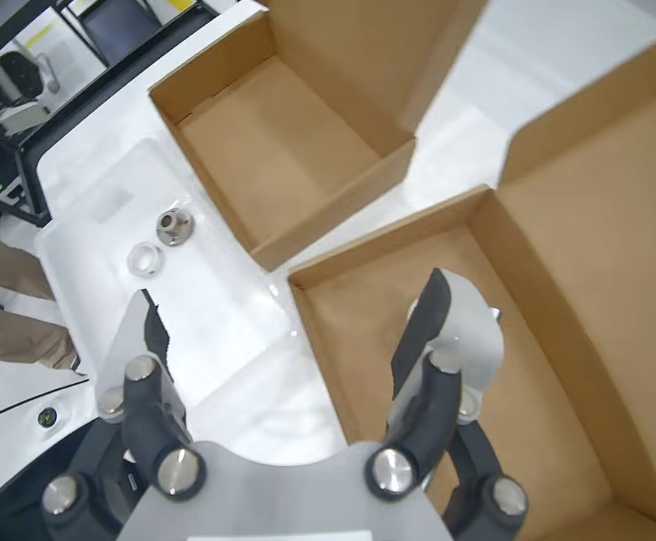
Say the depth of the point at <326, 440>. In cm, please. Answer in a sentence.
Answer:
It's roughly 30.0 cm from the lens.
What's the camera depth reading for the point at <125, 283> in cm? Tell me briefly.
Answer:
Estimated at 36.5 cm.
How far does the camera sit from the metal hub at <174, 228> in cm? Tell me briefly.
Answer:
Around 36.5 cm.
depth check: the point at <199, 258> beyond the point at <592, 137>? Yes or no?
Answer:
Yes
